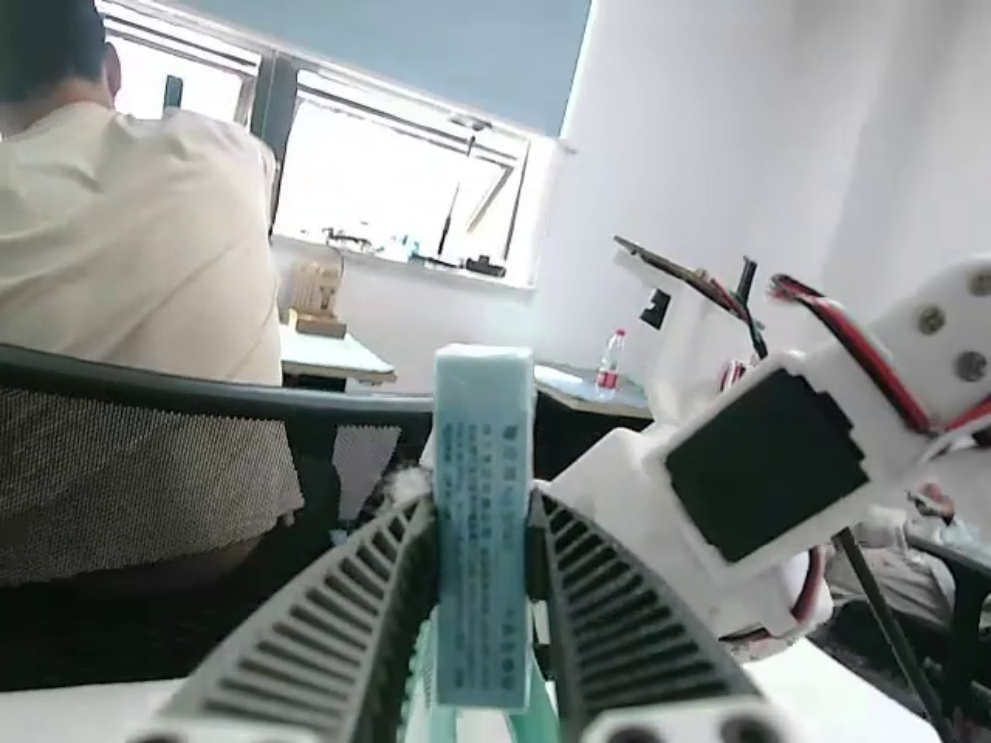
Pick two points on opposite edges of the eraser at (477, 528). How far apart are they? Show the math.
Actual size ~ 1.6 cm
Endpoints: (438, 528), (523, 530)
Size in pixels = sqrt((523 - 438)**2 + (530 - 528)**2) = 85 px
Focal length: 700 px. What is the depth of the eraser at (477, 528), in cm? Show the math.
Depth = focal length * actual size / size in pixels = 700 * 1.6 / 85 = 13.2 cm
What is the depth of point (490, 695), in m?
0.128
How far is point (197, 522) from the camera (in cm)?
61.2
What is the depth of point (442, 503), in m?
0.127
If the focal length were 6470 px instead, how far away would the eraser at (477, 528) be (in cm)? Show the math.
Depth = focal length * actual size / size in pixels = 6470 * 1.6 / 85 = 121.8 cm
